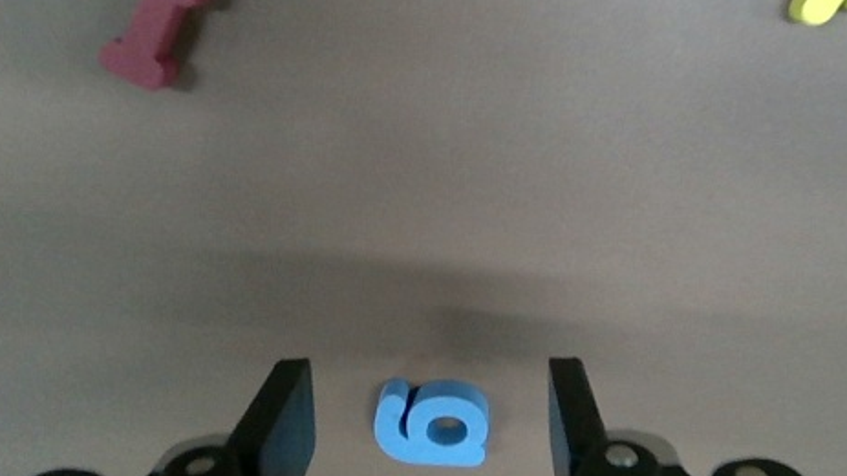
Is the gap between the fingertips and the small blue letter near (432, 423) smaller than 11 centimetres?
Yes.

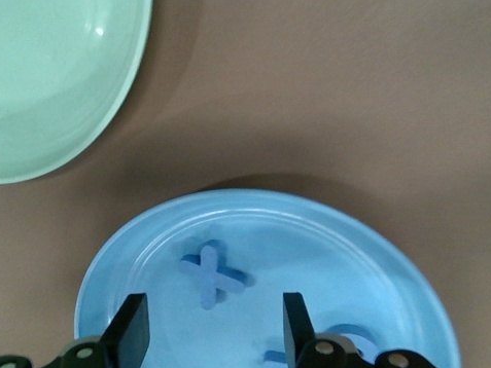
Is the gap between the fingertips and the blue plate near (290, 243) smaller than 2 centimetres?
No.

